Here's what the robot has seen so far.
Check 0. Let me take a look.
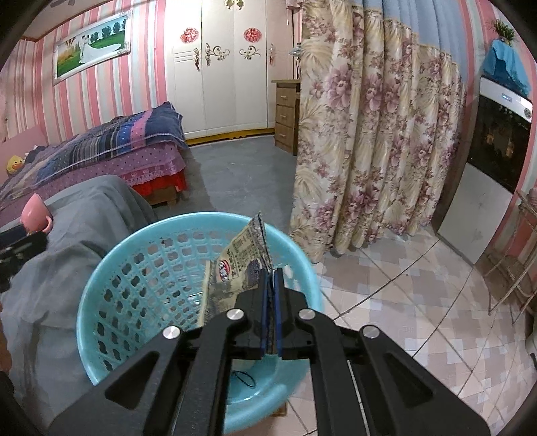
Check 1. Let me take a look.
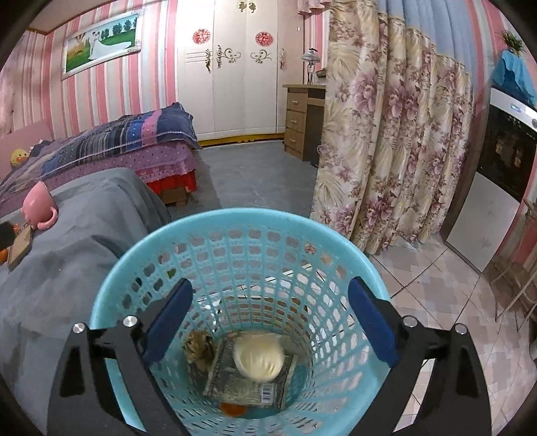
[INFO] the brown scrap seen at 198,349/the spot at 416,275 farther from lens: the spot at 416,275
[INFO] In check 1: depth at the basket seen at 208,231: 23.8 cm
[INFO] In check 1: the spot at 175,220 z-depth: 109.0 cm
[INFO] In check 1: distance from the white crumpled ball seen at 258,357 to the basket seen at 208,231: 18.9 cm
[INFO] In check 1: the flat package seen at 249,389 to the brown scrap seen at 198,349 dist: 9.2 cm
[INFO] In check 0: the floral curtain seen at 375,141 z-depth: 55.3 cm
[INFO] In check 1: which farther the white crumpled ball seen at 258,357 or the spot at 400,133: the spot at 400,133
